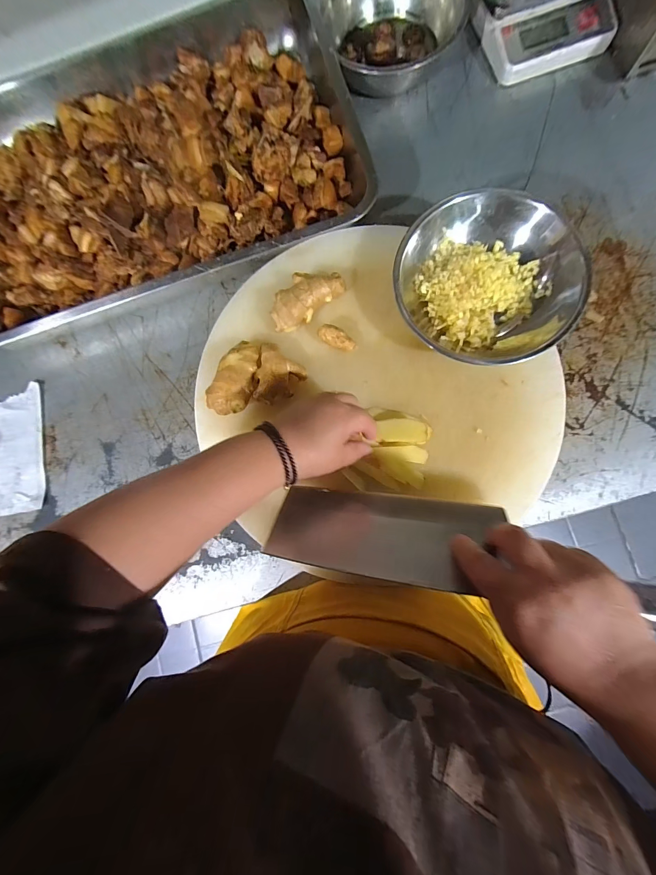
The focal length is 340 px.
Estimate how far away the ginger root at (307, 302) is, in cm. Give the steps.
Edge pixels: (276, 330), (339, 274)
True size ~ 10.0 cm
Size in pixels = sqrt((339 - 276)**2 + (330 - 274)**2) = 84 px
Distance from the camera = focal length * true size / size in pixels = 340 * 10.0 / 84 = 40.5 cm
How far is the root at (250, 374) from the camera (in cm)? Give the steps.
Edge pixels: (205, 397), (306, 372)
True size ~ 12.0 cm
Size in pixels = sqrt((306 - 205)**2 + (397 - 372)**2) = 104 px
Distance from the camera = focal length * true size / size in pixels = 340 * 12.0 / 104 = 39.2 cm
